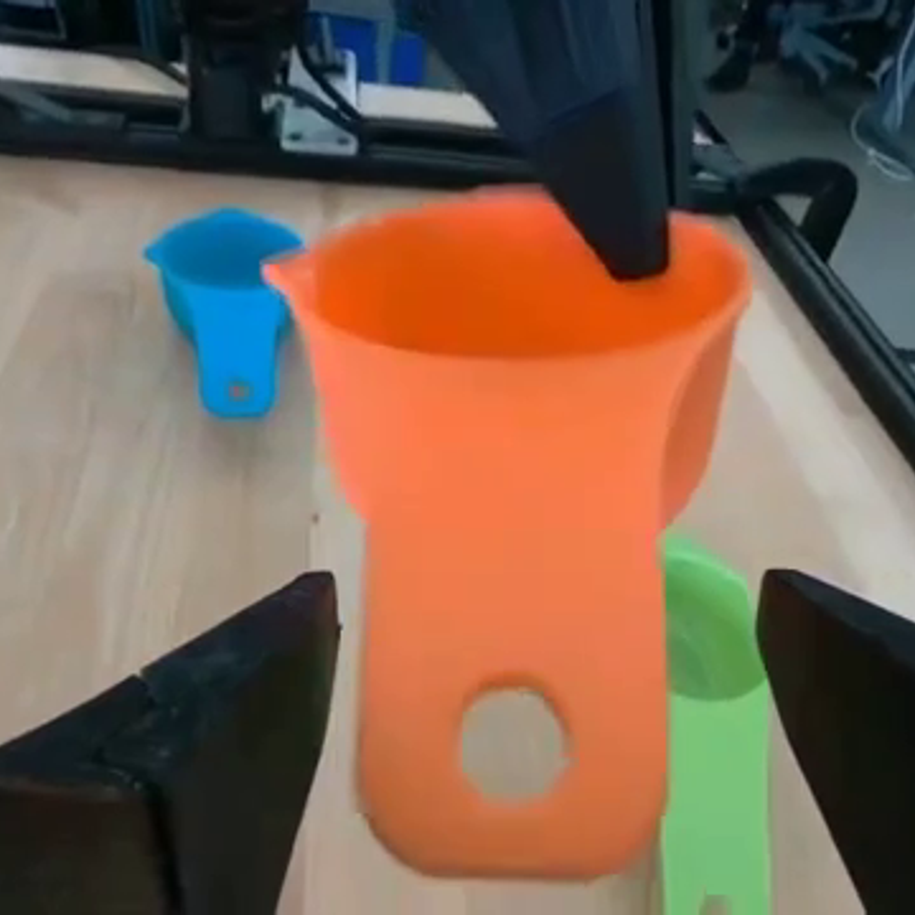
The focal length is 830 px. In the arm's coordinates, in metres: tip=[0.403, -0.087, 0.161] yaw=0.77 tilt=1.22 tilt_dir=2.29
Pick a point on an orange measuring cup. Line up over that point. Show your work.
Orange measuring cup: at (522, 377)
Where the gripper would land: (546, 603)
Gap right in the image ≈ -0.006 m
Gap up in the image ≈ 0.017 m
Image right, in the arm's axes = (cos(yaw), sin(yaw)) = (cos(0.77), sin(0.77)) = (0.718, 0.696)
Image up, in the arm's axes = (-sin(yaw), cos(yaw)) = (-0.696, 0.718)
Move = gap right × image right + gap up × image up = -0.006 × (0.718, 0.696) + 0.017 × (-0.696, 0.718) = (-0.016, 0.008) m
Goal = tip + move = (0.403, -0.087) + (-0.016, 0.008) = (0.387, -0.079) m
Distance to move = √((-0.016)² + 0.008²) = 0.018 m
Lined up before moving (within 0.02 m)? 0.018 < 0.02, so yes
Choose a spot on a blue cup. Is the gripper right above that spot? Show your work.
Blue cup: at (212, 252)
Where the gripper would land: (546, 603)
Gap right in the image ≈ -0.122 m
Gap up in the image ≈ 0.309 m
Image right, in the arm's axes = (cos(yaw), sin(yaw)) = (cos(0.77), sin(0.77)) = (0.718, 0.696)
Image up, in the arm's axes = (-sin(yaw), cos(yaw)) = (-0.696, 0.718)
Move = gap right × image right + gap up × image up = -0.122 × (0.718, 0.696) + 0.309 × (-0.696, 0.718) = (-0.303, 0.137) m
Goal = tip + move = (0.403, -0.087) + (-0.303, 0.137) = (0.100, 0.050) m
Distance to move = √((-0.303)² + 0.137²) = 0.333 m
Lined up (within 0.02 m)? 0.333 ≥ 0.02, so no
